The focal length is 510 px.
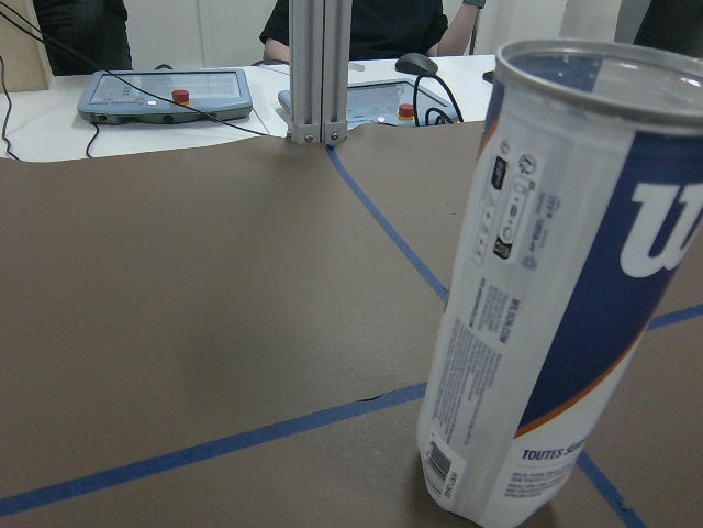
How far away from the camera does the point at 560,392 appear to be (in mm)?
181

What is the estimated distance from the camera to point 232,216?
0.472 meters

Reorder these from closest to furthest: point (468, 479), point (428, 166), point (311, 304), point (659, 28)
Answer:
point (468, 479) → point (311, 304) → point (428, 166) → point (659, 28)

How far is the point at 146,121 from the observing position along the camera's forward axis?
35.39 inches

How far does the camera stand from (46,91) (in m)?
1.009

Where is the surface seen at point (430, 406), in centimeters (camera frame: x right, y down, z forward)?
(3.6, 6.5, 23.5)

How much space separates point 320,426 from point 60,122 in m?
0.849

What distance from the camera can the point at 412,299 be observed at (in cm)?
39.1

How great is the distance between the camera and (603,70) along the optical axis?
6.95 inches

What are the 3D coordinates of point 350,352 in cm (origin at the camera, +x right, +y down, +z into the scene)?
(0.0, 5.8, 34.3)

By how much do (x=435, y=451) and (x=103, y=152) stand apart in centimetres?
76.2

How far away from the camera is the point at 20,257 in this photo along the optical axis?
1.327 ft

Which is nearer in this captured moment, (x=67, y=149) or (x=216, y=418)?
(x=216, y=418)

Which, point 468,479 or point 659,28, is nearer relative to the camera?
point 468,479

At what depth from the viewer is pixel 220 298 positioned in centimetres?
38.0

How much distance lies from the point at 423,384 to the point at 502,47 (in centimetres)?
21.6

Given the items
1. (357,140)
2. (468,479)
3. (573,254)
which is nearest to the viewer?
(573,254)

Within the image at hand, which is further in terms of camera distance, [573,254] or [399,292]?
[399,292]

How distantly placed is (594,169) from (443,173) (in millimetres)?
442

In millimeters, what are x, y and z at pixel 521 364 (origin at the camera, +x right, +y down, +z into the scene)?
(59, 34, 178)

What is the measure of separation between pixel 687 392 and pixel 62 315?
1.393 ft

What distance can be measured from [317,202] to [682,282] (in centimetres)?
33.0

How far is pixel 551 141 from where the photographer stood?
0.138 m
